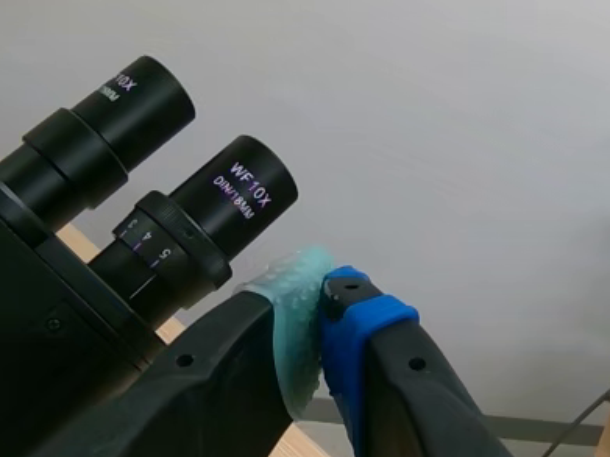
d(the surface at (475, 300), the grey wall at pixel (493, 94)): 47.8 centimeters
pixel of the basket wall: no basket wall visible
